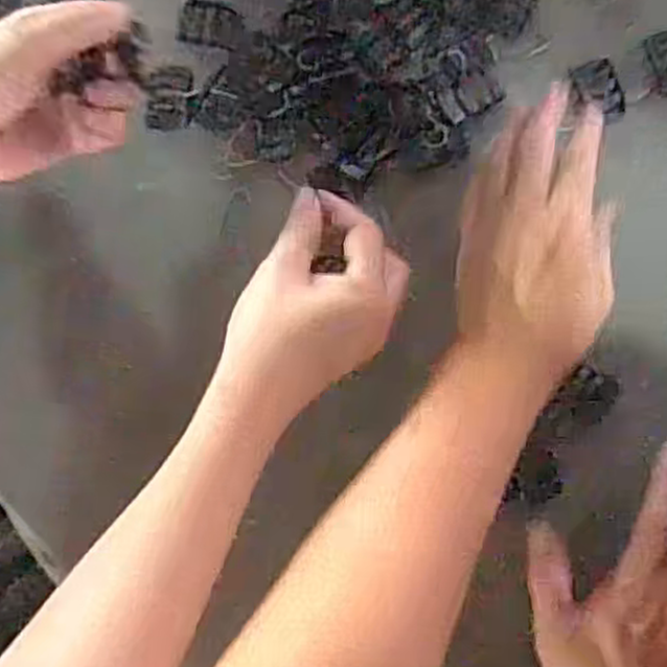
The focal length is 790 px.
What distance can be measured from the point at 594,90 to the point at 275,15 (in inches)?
7.68

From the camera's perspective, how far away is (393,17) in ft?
1.558

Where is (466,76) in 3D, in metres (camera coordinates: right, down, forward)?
(0.079, -0.152, 0.470)

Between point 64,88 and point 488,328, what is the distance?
24.8cm

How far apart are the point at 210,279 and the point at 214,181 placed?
0.191 ft

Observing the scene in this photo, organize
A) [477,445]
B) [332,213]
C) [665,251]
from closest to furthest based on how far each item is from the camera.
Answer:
[477,445] < [332,213] < [665,251]

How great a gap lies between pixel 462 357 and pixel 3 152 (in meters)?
0.255

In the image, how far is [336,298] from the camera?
0.370 meters

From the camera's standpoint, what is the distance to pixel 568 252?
37.9cm

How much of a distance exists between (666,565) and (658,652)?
0.044 metres

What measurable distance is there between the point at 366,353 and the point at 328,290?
4.1 cm

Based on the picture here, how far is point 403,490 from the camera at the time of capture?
1.096 ft

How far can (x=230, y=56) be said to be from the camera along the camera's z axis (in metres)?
0.483

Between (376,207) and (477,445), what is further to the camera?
(376,207)

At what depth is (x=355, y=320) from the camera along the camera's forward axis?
376 millimetres

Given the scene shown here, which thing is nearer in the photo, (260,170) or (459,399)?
(459,399)

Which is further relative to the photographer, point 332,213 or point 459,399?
point 332,213

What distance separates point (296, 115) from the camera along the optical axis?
1.561 ft

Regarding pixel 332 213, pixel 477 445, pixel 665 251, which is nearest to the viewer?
pixel 477 445

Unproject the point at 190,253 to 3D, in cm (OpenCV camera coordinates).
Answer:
(-8.5, -4.8, 47.9)

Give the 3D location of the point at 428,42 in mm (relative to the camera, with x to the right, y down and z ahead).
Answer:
(57, -173, 473)

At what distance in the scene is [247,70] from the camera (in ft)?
1.576

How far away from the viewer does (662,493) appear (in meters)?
0.409
